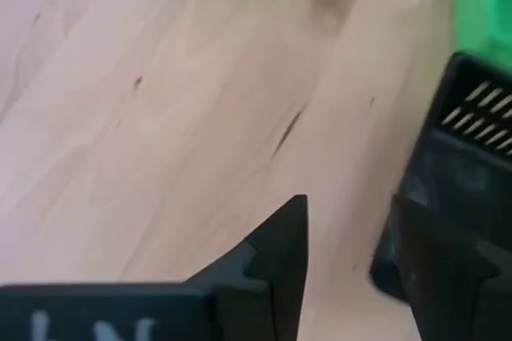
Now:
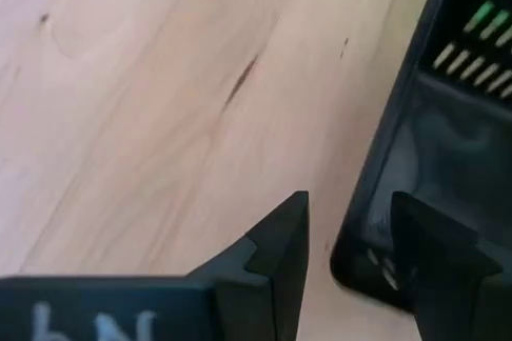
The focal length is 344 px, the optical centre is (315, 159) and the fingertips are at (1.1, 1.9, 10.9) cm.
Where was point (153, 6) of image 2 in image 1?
[218, 71]
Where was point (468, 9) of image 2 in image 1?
[471, 86]
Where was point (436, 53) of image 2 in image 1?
[446, 114]
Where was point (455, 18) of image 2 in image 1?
[460, 91]
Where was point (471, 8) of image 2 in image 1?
[473, 85]
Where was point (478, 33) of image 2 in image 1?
[478, 102]
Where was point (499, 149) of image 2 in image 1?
[498, 190]
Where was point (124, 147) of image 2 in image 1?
[196, 184]
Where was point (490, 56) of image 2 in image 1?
[488, 118]
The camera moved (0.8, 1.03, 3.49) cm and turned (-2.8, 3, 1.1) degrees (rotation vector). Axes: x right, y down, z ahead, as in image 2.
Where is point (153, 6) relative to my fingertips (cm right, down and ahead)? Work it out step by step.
In image 1: (218, 71)
Lens distortion: small
With the camera's turn undone = (218, 71) rotated by (2.8, -3, -1.1) degrees = (195, 53)
Shift in y = 53 - 6 = 47 px
Pixels from centre = 53 - 159 = -106 px
Depth = (focal length * move down - pixels from centre * move ahead) / shift = (344 * 1.03 - (-106) * 3.49) / 47 = (354.32 - (-369.94)) / 47 = 724.26 / 47 = 15.4 cm
Right of the camera = (x - centre x) * depth / focal length = (153 - 315) * 15.4 / 344 = -7.3 cm
Down from the camera = (y - centre y) * depth / focal length = (6 - 159) * 15.4 / 344 = -6.8 cm
Offset = (right, down, depth) - fingertips = (-7.3, -6.8, 15.4) - (1.1, 1.9, 10.9) = (-8.4, -8.7, 4.5) cm
Between the fingers? no
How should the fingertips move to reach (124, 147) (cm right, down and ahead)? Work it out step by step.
In image 1: (196, 184)
Lens distortion: small
With the camera's turn undone = (196, 184) rotated by (2.8, -3, -1.1) degrees = (176, 170)
Shift in x = 176 - 124 = 52 px
Pixels from centre = 176 - 315 = -139 px
Depth = (focal length * move right - pixels from centre * move ahead) / shift = (344 * 0.8 - (-139) * 3.49) / 52 = (275.2 - (-485.11)) / 52 = 760.31 / 52 = 14.6 cm
Right of the camera = (x - centre x) * depth / focal length = (124 - 315) * 14.6 / 344 = -8.1 cm
Down from the camera = (y - centre y) * depth / focal length = (147 - 159) * 14.6 / 344 = -0.5 cm
Offset = (right, down, depth) - fingertips = (-8.1, -0.5, 14.6) - (1.1, 1.9, 10.9) = (-9.2, -2.4, 3.7) cm
Between the fingers? no
